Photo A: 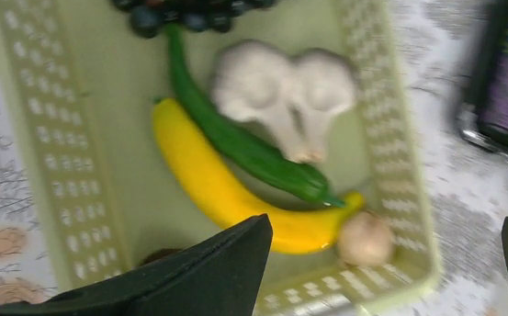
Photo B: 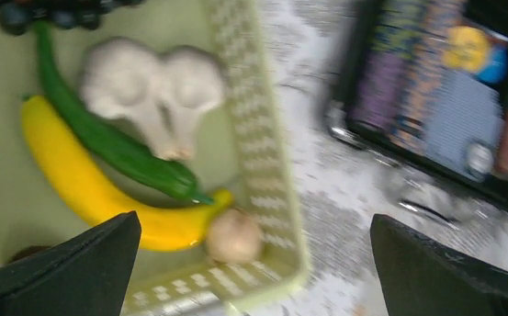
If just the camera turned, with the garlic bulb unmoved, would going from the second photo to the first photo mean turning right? no
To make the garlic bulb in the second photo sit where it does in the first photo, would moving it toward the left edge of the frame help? no
